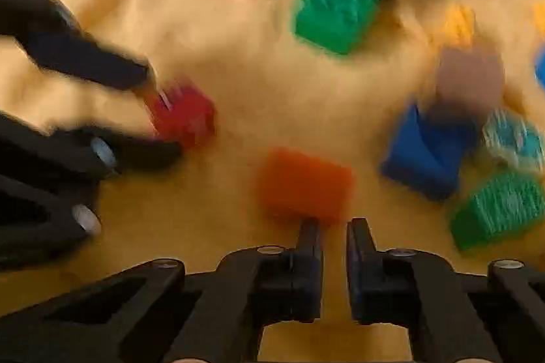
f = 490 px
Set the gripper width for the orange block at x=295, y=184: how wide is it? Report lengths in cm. about 2.2 centimeters
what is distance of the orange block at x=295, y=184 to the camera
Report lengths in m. about 0.171 meters
